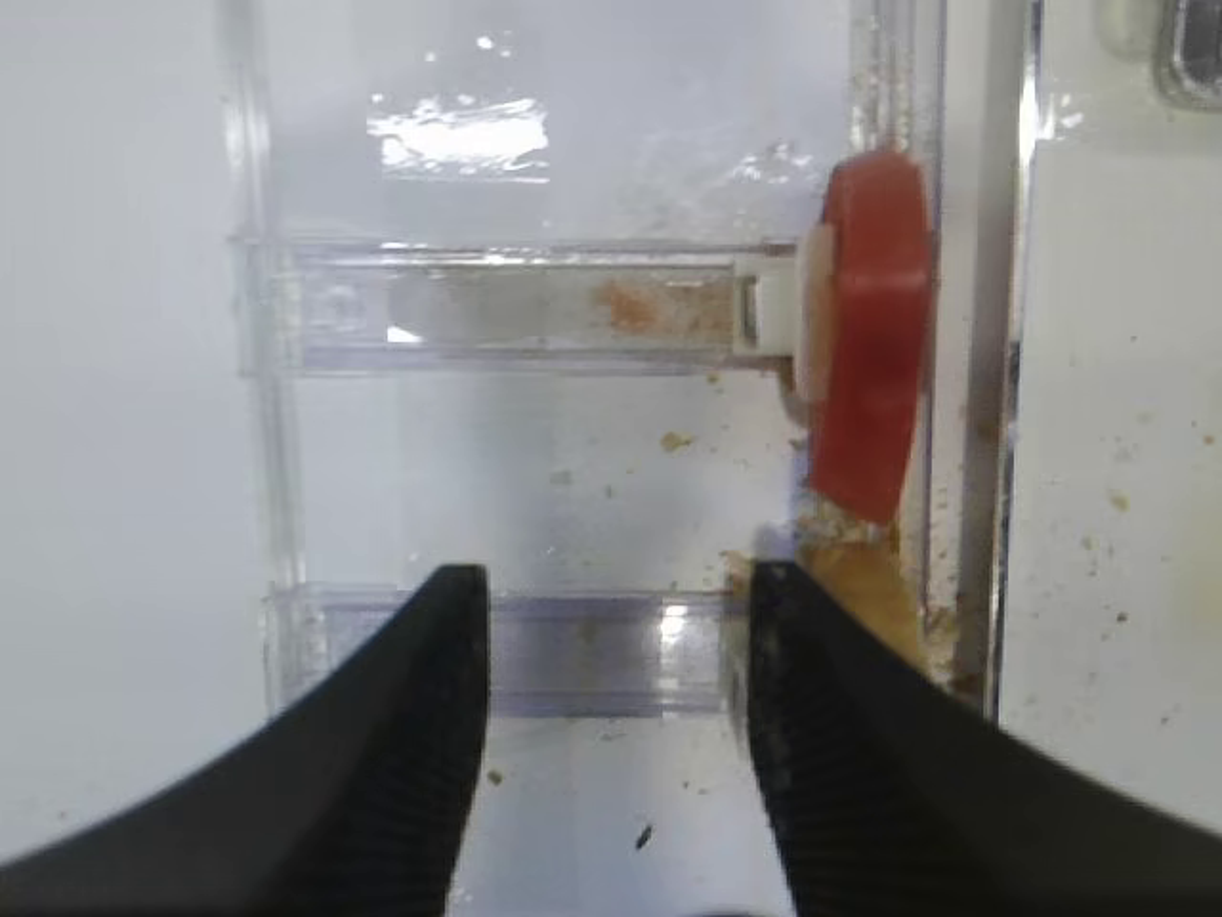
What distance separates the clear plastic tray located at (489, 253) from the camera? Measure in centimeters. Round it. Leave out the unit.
26

